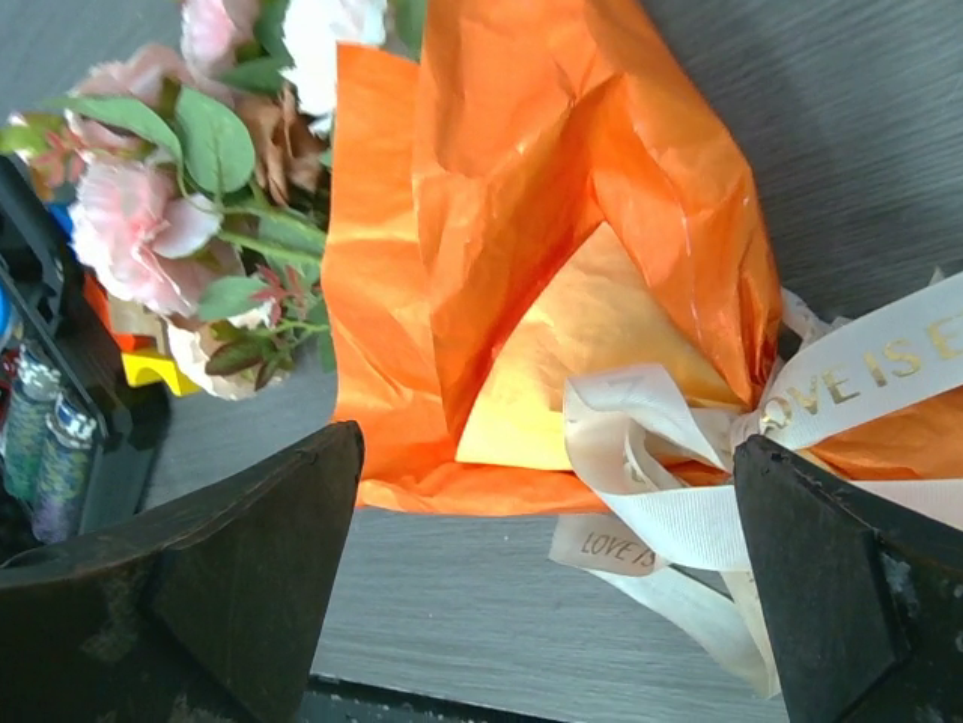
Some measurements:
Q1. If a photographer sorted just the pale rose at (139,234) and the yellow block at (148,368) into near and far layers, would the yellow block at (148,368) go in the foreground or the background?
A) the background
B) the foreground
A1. A

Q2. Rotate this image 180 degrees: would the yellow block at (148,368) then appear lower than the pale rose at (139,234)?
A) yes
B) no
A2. B

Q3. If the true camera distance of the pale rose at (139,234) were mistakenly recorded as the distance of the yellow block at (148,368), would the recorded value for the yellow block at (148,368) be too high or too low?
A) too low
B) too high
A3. A

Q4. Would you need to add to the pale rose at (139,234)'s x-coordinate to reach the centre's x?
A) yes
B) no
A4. A

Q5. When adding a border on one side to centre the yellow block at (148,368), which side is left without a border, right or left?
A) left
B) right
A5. B

